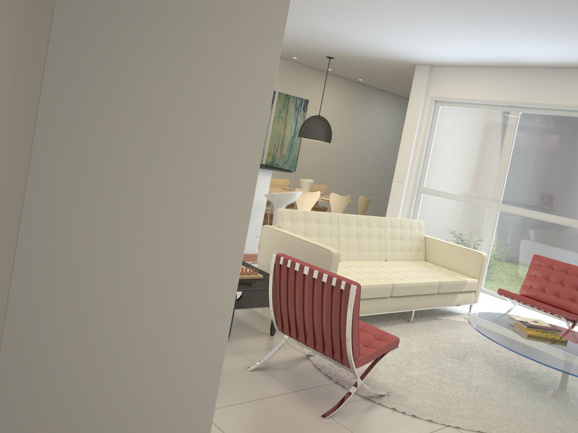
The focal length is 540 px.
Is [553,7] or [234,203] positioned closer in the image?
[234,203]

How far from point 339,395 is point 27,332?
2.41 m

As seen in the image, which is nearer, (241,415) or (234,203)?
(234,203)

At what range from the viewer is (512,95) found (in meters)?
7.50

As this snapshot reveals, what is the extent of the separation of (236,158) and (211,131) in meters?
0.15

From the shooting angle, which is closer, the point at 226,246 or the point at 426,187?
the point at 226,246

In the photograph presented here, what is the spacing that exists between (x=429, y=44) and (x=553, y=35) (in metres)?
1.75

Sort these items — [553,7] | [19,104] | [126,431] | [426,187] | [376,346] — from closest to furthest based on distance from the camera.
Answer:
[19,104] → [126,431] → [376,346] → [553,7] → [426,187]

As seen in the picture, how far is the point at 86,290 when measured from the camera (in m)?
1.71

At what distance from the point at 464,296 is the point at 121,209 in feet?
16.7

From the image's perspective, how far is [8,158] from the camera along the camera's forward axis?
167 centimetres

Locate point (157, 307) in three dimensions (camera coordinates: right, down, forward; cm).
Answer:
(-46, 31, 190)

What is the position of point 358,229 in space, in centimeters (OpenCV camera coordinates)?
(75, 14, 592)

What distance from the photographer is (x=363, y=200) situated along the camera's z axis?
959cm

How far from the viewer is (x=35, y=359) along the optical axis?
1658 millimetres

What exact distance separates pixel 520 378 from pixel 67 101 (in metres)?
4.26

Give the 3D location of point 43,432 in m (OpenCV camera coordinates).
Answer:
(-0.76, 0.67, 1.73)

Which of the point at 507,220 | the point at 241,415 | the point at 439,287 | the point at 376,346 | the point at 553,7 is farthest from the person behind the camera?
the point at 507,220

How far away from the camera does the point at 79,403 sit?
179 centimetres

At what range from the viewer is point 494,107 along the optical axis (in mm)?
7736

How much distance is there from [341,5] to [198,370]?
16.4 feet

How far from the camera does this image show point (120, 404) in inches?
74.3

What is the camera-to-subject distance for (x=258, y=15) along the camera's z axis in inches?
74.4
